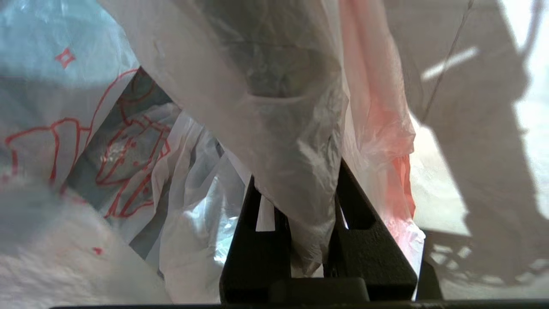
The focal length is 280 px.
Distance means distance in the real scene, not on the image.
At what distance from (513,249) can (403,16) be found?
47.3 centimetres

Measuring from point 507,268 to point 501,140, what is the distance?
0.315 metres

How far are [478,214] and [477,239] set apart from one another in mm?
68

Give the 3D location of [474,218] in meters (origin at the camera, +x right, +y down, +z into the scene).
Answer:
(0.345, 0.109, 0.471)

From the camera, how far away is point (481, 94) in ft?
1.129

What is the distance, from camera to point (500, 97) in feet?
1.120

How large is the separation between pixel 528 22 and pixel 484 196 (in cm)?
26.3

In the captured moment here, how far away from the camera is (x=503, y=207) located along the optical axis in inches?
17.47

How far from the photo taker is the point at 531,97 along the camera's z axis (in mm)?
334

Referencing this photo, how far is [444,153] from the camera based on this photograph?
40.6 centimetres

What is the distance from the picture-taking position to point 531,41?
0.299 m

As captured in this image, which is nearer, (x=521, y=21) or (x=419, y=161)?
(x=521, y=21)

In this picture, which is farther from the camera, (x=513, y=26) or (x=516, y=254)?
(x=516, y=254)

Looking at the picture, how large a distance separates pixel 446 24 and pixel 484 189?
272 mm

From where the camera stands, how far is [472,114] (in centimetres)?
36.2

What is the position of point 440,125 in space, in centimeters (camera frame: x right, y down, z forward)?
(23.0, -4.0, 38.1)

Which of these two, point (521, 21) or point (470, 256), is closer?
point (521, 21)

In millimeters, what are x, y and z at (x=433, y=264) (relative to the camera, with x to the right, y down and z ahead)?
(333, 228, 573)

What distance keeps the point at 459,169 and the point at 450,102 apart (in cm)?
12.0

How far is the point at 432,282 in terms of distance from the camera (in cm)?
54.1

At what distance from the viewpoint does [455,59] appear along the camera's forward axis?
325 mm
